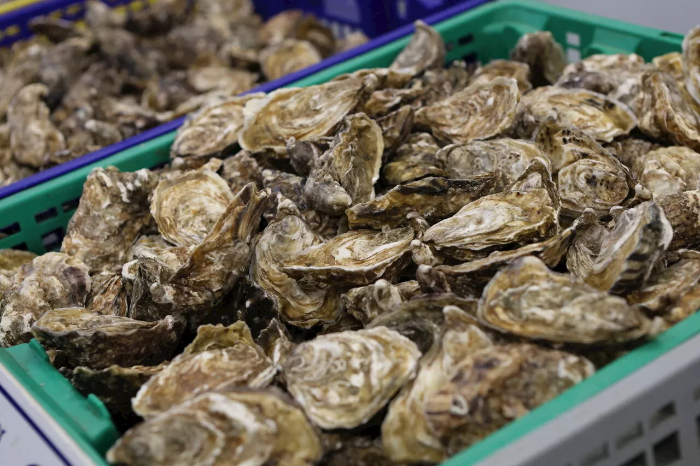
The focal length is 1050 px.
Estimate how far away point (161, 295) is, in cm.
74.1
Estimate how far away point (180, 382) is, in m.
0.657
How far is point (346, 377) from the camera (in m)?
0.633
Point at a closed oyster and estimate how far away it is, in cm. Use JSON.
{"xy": [557, 306], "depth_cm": 61.8}
